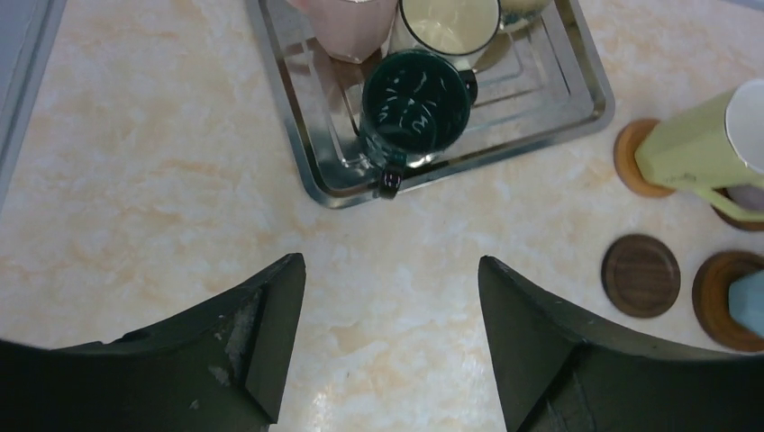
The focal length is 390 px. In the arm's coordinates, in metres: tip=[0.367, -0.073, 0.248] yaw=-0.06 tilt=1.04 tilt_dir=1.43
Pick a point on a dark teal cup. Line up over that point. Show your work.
Dark teal cup: at (420, 94)
Where the gripper would land: (352, 275)
Gap right in the picture ≈ 0.053 m
Gap up in the picture ≈ 0.159 m
Picture right, in the arm's axes = (cos(yaw), sin(yaw)) = (cos(-0.06), sin(-0.06)) = (0.998, -0.060)
Picture up, in the arm's axes = (-sin(yaw), cos(yaw)) = (0.060, 0.998)
Move = gap right × picture right + gap up × picture up = 0.053 × (0.998, -0.060) + 0.159 × (0.060, 0.998) = (0.062, 0.156) m
New position = tip + move = (0.367, -0.073) + (0.062, 0.156) = (0.429, 0.083) m
Length of the move = √(0.062² + 0.156²) = 0.168 m
Lined up to begin with (within 0.02 m)? 0.168 ≥ 0.02, so no
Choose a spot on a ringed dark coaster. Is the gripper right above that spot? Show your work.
Ringed dark coaster: at (641, 265)
Where the gripper would land: (352, 275)
Gap right in the picture ≈ 0.305 m
Gap up in the picture ≈ 0.011 m
Picture right, in the arm's axes = (cos(yaw), sin(yaw)) = (cos(-0.06), sin(-0.06)) = (0.998, -0.060)
Picture up, in the arm's axes = (-sin(yaw), cos(yaw)) = (0.060, 0.998)
Move = gap right × picture right + gap up × picture up = 0.305 × (0.998, -0.060) + 0.011 × (0.060, 0.998) = (0.305, -0.007) m
New position = tip + move = (0.367, -0.073) + (0.305, -0.007) = (0.672, -0.080) m
Length of the move = √(0.305² + (-0.007)²) = 0.305 m
Lined up (within 0.02 m)? 0.305 ≥ 0.02, so no
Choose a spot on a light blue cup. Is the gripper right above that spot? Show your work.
Light blue cup: at (746, 290)
Where the gripper would land: (352, 275)
Gap right in the picture ≈ 0.399 m
Gap up in the picture ≈ -0.013 m
Picture right, in the arm's axes = (cos(yaw), sin(yaw)) = (cos(-0.06), sin(-0.06)) = (0.998, -0.060)
Picture up, in the arm's axes = (-sin(yaw), cos(yaw)) = (0.060, 0.998)
Move = gap right × picture right + gap up × picture up = 0.399 × (0.998, -0.060) + (-0.013) × (0.060, 0.998) = (0.397, -0.037) m
New position = tip + move = (0.367, -0.073) + (0.397, -0.037) = (0.764, -0.110) m
Length of the move = √(0.397² + (-0.037)²) = 0.399 m
Lined up (within 0.02 m)? 0.399 ≥ 0.02, so no
